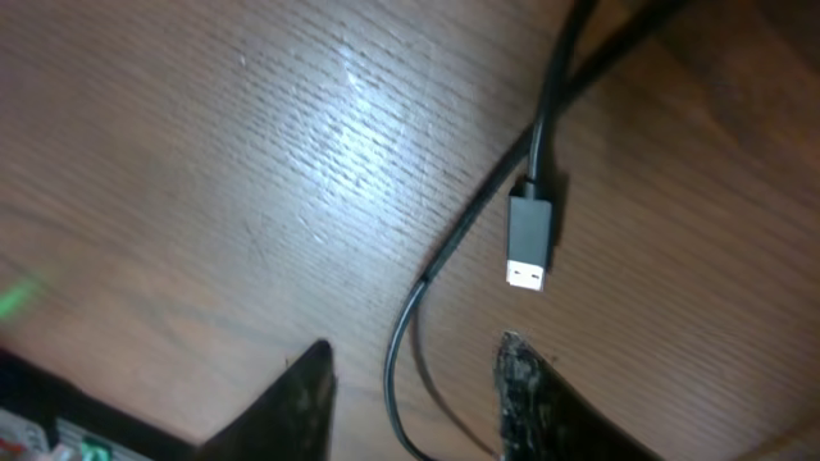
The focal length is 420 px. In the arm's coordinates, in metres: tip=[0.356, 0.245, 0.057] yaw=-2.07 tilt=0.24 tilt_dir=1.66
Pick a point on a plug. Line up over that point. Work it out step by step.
Plug: at (532, 243)
Going straight down, the gripper lands at: (444, 227)
Error right in the image ~ 0.031 m
Error up in the image ~ 0.000 m
Image right, in the arm's axes = (cos(yaw), sin(yaw)) = (cos(-2.07), sin(-2.07)) = (-0.479, -0.878)
Image up, in the arm's axes = (-sin(yaw), cos(yaw)) = (0.878, -0.479)
Move = error right * image right + error up * image up = 0.031 * (-0.479, -0.878) + 0.000 * (0.878, -0.479) = (-0.015, -0.027) m
New position = tip + move = (0.356, 0.245) + (-0.015, -0.027) = (0.341, 0.218) m
Distance to move = sqrt((-0.015)**2 + (-0.027)**2) = 0.031 m
Lined up before moving (within 0.02 m)? 0.031 >= 0.02, so no
